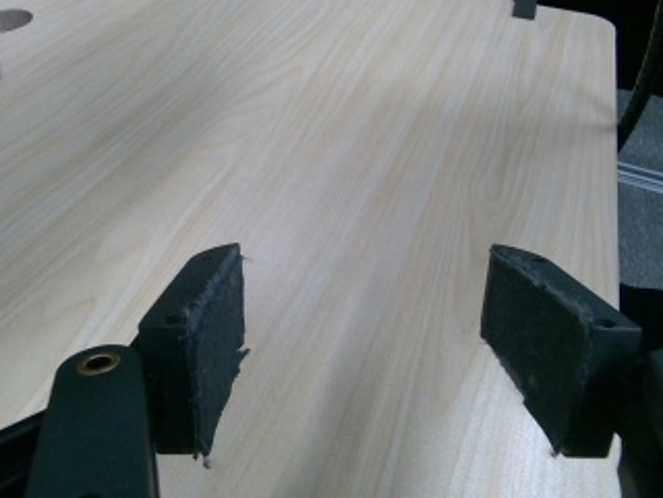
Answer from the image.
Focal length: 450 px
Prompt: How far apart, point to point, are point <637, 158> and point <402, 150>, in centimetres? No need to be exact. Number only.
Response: 140

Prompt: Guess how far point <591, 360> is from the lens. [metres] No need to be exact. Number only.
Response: 0.07

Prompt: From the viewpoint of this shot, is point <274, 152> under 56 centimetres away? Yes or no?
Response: yes

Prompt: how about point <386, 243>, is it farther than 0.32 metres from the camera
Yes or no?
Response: no

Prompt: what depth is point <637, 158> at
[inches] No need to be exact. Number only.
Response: 54

